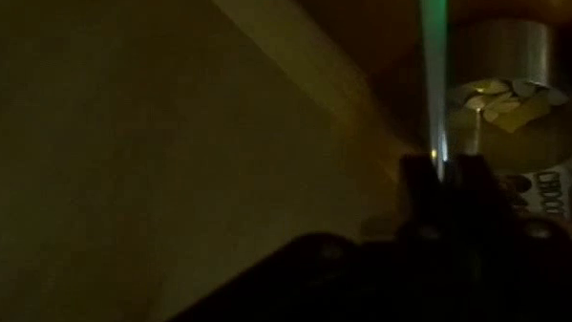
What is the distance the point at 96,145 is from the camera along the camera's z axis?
0.31 m

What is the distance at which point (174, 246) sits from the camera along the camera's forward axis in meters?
0.34

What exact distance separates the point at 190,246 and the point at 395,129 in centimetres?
17.2

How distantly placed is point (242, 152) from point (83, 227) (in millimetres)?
91

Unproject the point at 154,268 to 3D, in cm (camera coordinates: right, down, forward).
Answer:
(-6.0, 4.9, 32.8)

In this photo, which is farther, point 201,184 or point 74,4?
point 201,184

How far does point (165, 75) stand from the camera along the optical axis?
0.34 m

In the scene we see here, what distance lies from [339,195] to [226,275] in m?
0.09

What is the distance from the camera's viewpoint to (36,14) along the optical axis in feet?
0.98

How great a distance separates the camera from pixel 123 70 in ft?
1.06

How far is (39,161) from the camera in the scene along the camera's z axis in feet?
0.97

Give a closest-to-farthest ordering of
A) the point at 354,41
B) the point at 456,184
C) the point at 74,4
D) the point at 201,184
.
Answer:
the point at 456,184 → the point at 74,4 → the point at 201,184 → the point at 354,41

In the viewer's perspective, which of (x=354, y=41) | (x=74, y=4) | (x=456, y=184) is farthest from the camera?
(x=354, y=41)

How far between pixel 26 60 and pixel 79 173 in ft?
0.17

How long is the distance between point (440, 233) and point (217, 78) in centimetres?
24.7

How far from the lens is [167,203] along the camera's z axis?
33.4cm

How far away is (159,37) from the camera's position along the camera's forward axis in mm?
338

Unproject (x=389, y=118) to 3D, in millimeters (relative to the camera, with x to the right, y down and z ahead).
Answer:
(67, -27, 448)

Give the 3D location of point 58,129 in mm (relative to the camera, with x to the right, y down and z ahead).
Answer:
(-96, -14, 303)

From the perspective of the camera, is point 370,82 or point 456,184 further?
point 370,82

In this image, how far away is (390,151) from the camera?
44.5 cm

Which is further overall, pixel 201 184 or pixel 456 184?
pixel 201 184

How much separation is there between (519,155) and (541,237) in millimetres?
286
